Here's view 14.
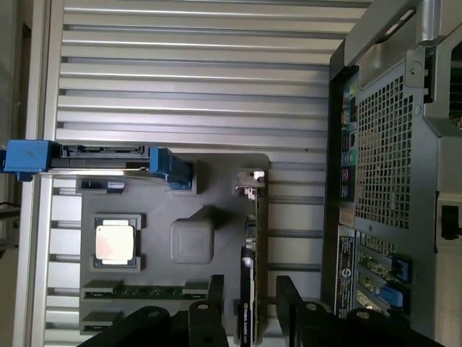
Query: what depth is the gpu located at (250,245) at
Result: approx. 260 millimetres
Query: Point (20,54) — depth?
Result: approx. 1106 millimetres
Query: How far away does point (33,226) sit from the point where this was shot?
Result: approx. 336 millimetres
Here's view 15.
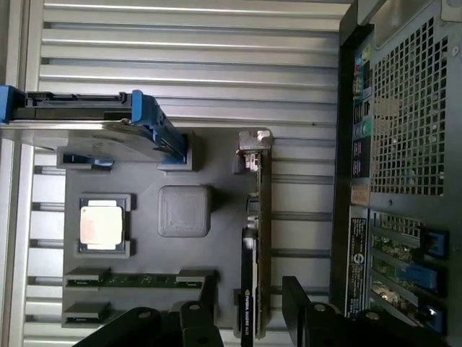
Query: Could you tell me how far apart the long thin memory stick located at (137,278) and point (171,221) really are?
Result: approx. 159 millimetres
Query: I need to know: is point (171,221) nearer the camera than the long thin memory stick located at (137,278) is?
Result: yes
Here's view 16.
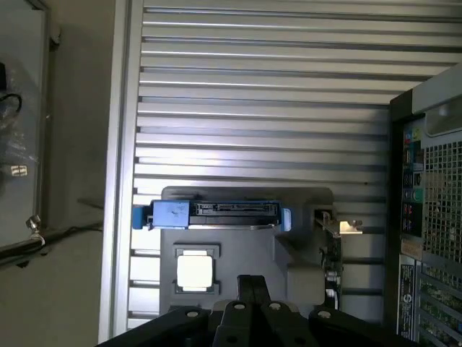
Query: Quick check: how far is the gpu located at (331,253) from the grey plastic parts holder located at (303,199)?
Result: approx. 78 millimetres
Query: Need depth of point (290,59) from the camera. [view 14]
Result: approx. 339 millimetres
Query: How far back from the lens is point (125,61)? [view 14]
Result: approx. 342 millimetres
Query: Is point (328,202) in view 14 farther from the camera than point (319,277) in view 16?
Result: yes
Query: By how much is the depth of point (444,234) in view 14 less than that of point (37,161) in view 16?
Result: 907 millimetres
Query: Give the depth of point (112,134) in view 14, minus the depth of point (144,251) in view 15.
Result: 46 millimetres
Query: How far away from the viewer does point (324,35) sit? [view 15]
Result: approx. 307 millimetres
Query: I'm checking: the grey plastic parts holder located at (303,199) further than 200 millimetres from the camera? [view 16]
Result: yes
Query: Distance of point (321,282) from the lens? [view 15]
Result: approx. 297 millimetres
